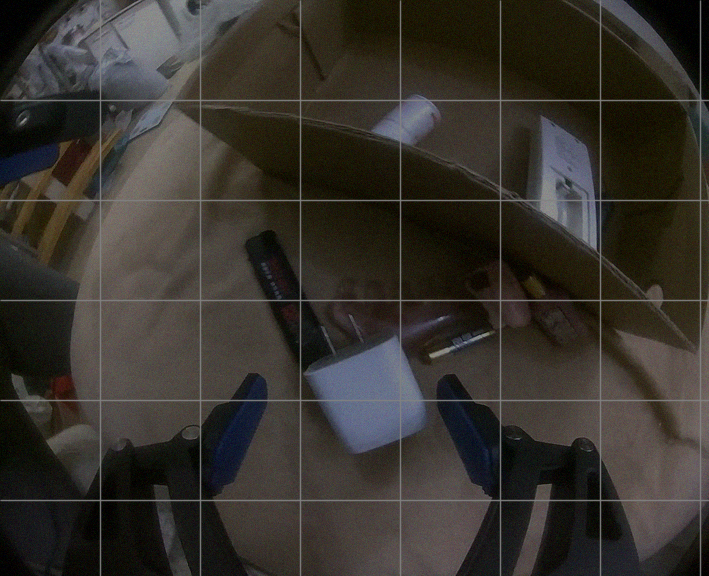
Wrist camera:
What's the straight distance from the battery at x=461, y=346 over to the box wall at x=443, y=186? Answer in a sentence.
Measured point to point, the battery at x=461, y=346 and the box wall at x=443, y=186 are 8.5 cm apart.
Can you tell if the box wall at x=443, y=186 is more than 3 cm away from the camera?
yes
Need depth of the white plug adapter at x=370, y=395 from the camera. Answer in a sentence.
The scene depth at the white plug adapter at x=370, y=395 is 10.1 cm.
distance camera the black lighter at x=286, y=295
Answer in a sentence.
The photo places the black lighter at x=286, y=295 at a depth of 13.8 cm.
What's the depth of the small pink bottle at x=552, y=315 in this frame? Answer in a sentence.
In camera coordinates, the small pink bottle at x=552, y=315 has a depth of 12.3 cm.
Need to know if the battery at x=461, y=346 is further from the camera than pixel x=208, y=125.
yes
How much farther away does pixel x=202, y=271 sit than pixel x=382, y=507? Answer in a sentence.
The offset in depth of pixel x=202, y=271 relative to pixel x=382, y=507 is 3.5 cm.
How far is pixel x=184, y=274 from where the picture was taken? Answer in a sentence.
Seen from the camera, pixel x=184, y=274 lies at a depth of 15.2 cm.
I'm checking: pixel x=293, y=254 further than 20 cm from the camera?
no
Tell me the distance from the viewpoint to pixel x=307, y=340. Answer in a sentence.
Pixel x=307, y=340 sits 13.3 cm from the camera.
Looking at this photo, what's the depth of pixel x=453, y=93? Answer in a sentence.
Pixel x=453, y=93 has a depth from the camera of 14.8 cm.
